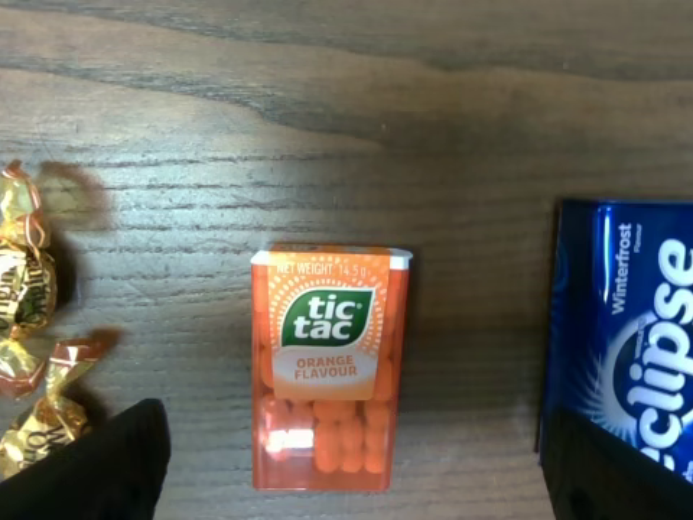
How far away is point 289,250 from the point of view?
11.5cm

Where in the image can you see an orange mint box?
(329, 367)

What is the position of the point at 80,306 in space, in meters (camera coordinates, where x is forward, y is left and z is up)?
(0.122, 0.070, -0.012)

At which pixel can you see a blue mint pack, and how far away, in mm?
(651, 347), 107 mm

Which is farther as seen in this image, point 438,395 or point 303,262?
point 438,395

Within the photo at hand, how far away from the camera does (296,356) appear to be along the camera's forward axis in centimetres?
11.2

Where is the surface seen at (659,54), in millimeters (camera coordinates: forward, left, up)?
(124, -83, 55)

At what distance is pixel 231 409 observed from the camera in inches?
5.11

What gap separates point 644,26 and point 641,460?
11.1cm

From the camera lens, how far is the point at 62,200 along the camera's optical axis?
11.7 centimetres

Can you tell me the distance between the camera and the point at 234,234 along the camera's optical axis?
0.122 m

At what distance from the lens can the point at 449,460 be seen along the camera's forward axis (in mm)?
138

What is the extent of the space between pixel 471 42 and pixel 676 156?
0.216ft

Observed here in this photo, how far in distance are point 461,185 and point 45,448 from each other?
129 mm

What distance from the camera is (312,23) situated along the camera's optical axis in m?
0.115

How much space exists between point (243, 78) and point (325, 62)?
0.021 metres

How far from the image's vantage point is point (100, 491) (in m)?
0.077

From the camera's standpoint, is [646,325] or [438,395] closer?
[646,325]
